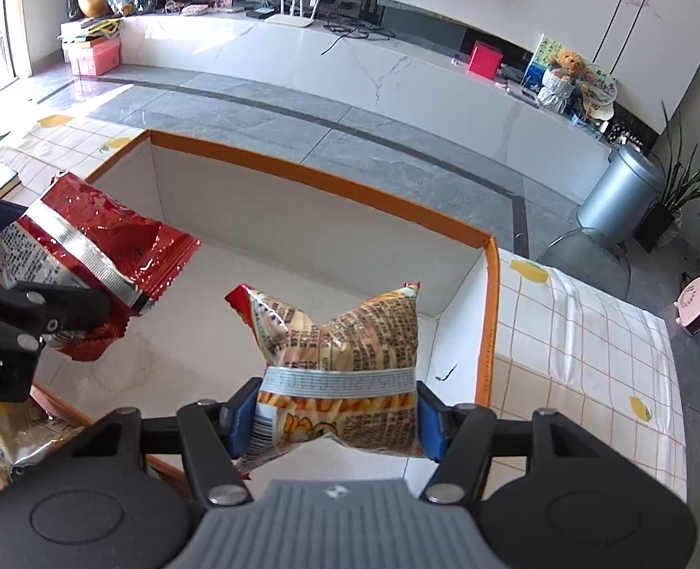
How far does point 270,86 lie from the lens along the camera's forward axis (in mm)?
1487

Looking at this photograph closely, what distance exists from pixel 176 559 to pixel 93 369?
25.8 centimetres

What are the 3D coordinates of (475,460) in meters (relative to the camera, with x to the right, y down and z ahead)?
(0.026, 0.036, 0.067)

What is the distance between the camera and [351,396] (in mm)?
112

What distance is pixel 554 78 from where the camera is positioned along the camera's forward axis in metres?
1.181

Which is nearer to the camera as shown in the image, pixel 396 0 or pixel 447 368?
pixel 447 368

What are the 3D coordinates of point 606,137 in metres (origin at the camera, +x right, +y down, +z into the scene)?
(1.136, -0.661, 1.255)

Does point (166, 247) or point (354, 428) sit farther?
point (166, 247)

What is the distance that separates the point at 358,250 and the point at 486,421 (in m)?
0.226

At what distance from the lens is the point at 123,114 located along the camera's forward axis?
1212mm

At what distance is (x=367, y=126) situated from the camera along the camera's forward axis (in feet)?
4.537

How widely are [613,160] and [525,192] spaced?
0.422m

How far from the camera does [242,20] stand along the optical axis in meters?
1.280

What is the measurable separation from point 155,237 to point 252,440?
107 millimetres

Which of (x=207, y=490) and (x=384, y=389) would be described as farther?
(x=384, y=389)

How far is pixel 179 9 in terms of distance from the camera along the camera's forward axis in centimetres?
135.5

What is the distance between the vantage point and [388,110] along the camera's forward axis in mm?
1447

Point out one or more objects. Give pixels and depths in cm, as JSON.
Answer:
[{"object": "box floor", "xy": [293, 283], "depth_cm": 33.2}, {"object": "orange box", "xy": [320, 180], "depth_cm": 26.2}, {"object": "yellow-brown snack bag", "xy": [343, 343], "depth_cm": 11.6}, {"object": "red snack bag", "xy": [95, 244], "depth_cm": 13.8}]
